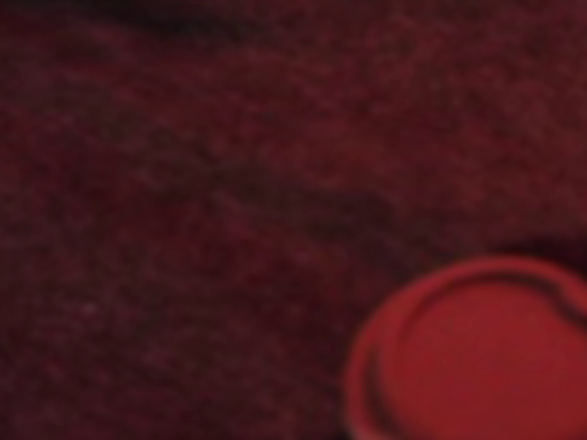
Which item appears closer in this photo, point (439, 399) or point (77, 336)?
point (439, 399)

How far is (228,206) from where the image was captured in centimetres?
17.2

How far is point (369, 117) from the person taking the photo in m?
0.181

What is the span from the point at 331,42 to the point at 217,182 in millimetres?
38

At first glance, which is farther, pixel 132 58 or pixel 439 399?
pixel 132 58

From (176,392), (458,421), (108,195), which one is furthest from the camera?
(108,195)

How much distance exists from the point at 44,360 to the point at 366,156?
6.2 cm

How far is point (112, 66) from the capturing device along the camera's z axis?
0.194 meters

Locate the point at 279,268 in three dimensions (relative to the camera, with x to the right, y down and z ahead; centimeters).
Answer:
(-0.2, 0.8, 16.5)

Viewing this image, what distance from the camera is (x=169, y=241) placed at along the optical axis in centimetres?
16.9

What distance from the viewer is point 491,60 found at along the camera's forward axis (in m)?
0.186

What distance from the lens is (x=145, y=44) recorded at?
19.7 cm

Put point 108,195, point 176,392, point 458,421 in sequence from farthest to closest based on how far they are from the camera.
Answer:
point 108,195
point 176,392
point 458,421

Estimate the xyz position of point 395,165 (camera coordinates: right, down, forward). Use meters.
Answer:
(0.018, -0.010, 0.175)

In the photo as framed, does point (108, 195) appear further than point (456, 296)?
Yes

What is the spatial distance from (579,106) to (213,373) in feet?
0.271

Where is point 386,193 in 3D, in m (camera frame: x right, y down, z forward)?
(0.016, -0.005, 0.171)

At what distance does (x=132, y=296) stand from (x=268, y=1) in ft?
0.219

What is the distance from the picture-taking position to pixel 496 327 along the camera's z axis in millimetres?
109

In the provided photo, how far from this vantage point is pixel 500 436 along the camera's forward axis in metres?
0.100

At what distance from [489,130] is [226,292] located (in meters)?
0.056

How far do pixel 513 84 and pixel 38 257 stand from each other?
8.8 centimetres

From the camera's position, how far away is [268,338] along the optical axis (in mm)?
157
